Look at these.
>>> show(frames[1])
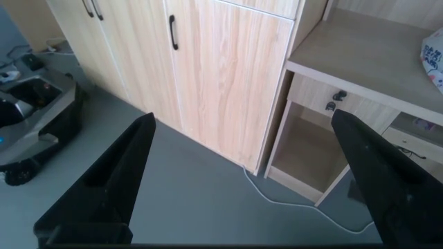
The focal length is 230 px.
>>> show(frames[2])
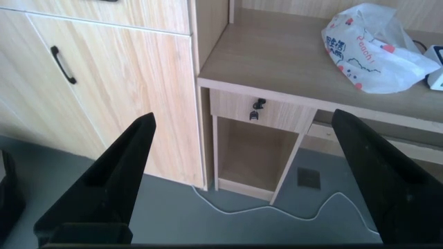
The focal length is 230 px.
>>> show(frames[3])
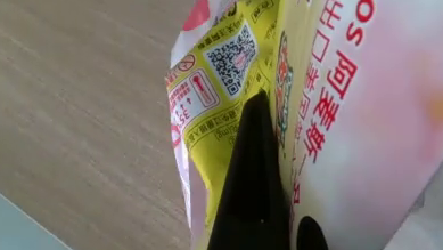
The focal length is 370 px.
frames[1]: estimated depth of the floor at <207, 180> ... 111 cm
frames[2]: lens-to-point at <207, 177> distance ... 97 cm
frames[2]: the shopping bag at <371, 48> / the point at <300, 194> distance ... 73 cm
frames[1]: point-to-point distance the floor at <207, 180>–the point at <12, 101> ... 101 cm
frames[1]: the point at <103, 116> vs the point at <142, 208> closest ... the point at <142, 208>
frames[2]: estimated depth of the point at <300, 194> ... 106 cm
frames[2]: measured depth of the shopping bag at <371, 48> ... 52 cm
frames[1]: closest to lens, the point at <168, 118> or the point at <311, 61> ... the point at <311, 61>
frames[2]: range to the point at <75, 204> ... 7 cm
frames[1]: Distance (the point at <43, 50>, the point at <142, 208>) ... 159 cm
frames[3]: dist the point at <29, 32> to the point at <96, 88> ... 9 cm
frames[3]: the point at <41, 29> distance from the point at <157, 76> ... 13 cm
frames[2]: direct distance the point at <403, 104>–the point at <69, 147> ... 127 cm
